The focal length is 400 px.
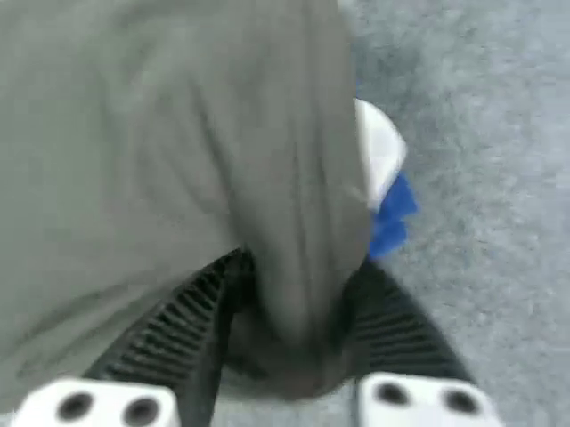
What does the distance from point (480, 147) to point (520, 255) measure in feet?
0.217

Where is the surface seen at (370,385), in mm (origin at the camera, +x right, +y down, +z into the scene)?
(17, 33, 76)

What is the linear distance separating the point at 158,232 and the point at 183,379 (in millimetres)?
94

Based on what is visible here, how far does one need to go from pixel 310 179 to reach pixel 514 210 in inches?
5.77

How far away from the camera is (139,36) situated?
17.7 cm

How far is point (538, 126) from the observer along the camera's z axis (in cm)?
22.7

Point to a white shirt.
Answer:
(378, 148)

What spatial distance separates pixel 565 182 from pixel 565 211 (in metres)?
0.016

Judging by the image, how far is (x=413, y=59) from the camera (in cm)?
21.8

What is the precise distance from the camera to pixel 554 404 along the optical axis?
0.242 metres

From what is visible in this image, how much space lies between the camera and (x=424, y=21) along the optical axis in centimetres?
21.5

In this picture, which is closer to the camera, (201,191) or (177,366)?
(177,366)

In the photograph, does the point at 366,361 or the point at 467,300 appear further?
the point at 467,300

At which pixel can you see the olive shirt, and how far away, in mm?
(160, 133), 168 mm

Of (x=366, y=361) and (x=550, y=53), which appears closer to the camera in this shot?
(x=366, y=361)

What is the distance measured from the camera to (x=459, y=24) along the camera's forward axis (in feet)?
0.708

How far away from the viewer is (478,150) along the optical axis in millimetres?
225

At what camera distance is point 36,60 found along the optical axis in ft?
0.590

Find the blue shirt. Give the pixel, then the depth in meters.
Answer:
[391,218], 0.212 meters

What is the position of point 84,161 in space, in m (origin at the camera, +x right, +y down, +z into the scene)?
(-0.083, -0.020, 0.172)
